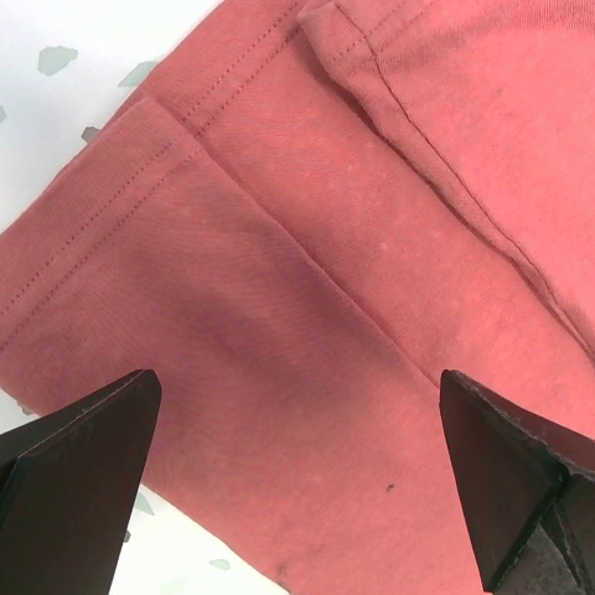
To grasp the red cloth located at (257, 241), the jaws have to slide left.
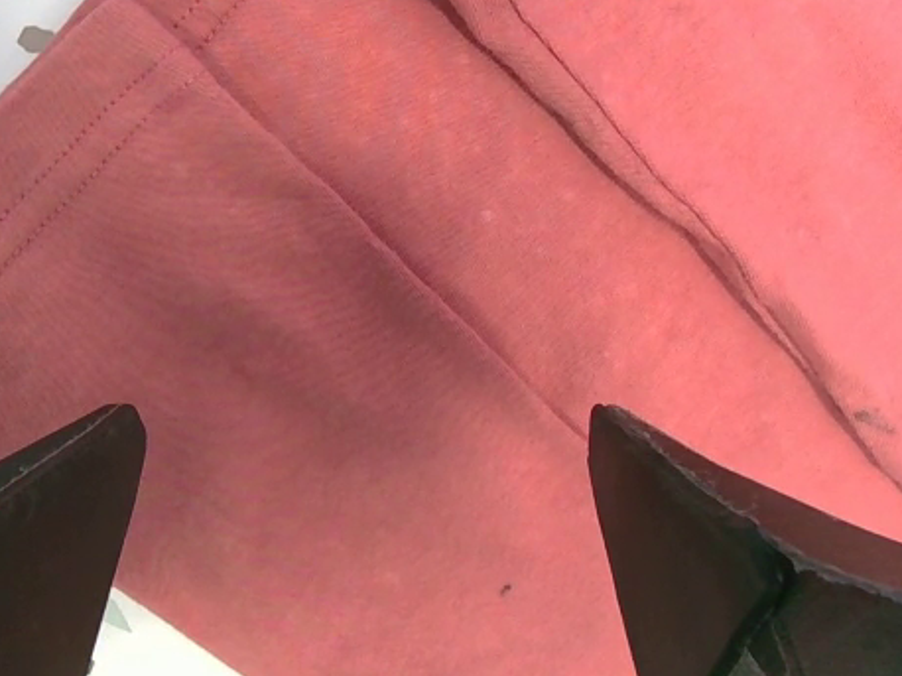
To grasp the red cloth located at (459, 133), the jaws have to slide right.
